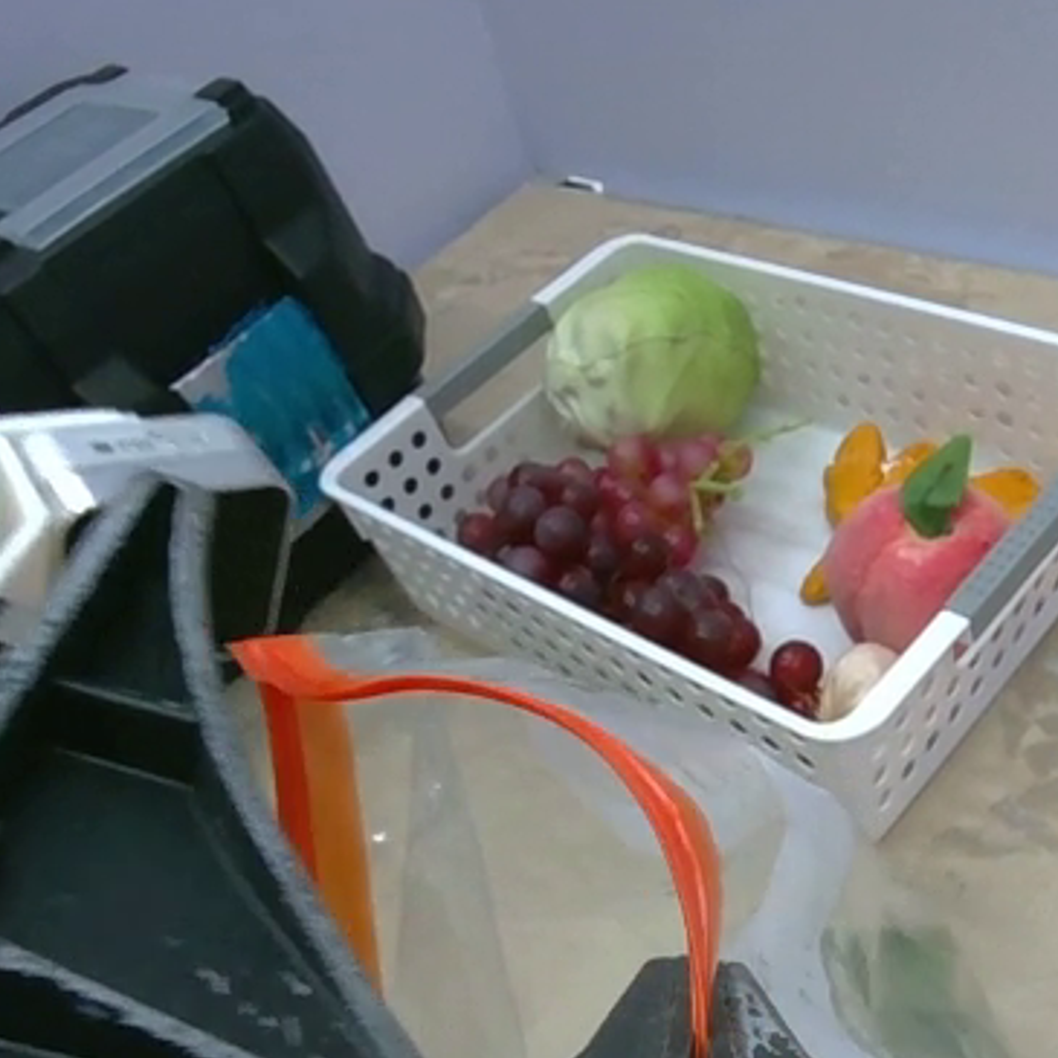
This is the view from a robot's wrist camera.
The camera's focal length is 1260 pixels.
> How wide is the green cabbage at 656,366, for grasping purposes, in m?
Roughly 0.094 meters.
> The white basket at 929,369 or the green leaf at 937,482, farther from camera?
The white basket is more distant.
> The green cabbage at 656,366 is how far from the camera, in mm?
Around 541 millimeters.
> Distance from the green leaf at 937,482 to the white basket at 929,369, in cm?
Roughly 10.2 centimeters.
